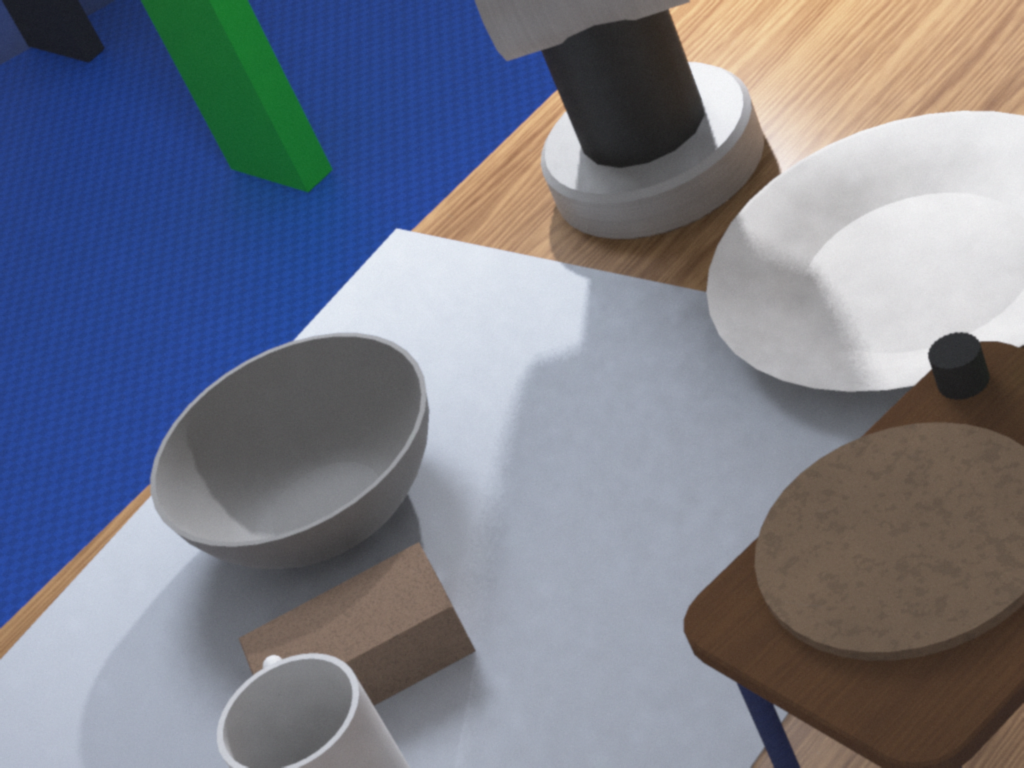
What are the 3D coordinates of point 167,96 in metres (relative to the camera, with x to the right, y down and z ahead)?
(-0.500, -0.418, 3.430)

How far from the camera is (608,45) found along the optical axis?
1.324 meters

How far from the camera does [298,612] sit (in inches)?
46.99

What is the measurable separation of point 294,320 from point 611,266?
1566 millimetres

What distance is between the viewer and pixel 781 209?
52.25 inches

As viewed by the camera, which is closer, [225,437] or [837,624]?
[837,624]

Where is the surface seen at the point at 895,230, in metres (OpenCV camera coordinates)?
(0.211, -0.084, 1.299)

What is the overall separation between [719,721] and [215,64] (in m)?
2.068

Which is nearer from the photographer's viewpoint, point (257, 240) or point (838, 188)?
point (838, 188)

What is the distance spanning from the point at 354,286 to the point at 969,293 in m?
0.396

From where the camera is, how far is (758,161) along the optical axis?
1391 millimetres

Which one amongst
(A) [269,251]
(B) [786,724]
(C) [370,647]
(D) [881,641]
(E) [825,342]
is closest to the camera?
(D) [881,641]

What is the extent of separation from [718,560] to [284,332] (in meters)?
1.776

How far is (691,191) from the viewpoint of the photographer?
4.462 feet

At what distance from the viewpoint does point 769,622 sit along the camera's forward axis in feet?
2.412

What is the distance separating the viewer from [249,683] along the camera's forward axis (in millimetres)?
1071

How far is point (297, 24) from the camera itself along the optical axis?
345.2 cm
